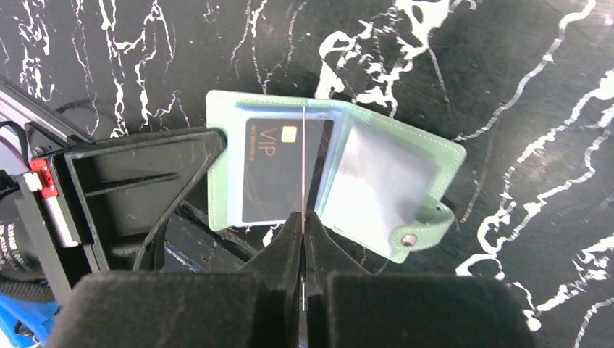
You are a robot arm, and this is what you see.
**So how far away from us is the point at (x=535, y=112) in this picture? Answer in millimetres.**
159 millimetres from the camera.

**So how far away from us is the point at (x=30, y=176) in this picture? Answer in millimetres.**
152 millimetres from the camera.

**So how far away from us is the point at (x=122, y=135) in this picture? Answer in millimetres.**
329 millimetres from the camera.

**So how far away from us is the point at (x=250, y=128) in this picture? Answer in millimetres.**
182 millimetres from the camera.

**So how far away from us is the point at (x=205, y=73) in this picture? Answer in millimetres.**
243 millimetres from the camera.

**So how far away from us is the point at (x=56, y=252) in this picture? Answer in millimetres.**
165 millimetres from the camera.

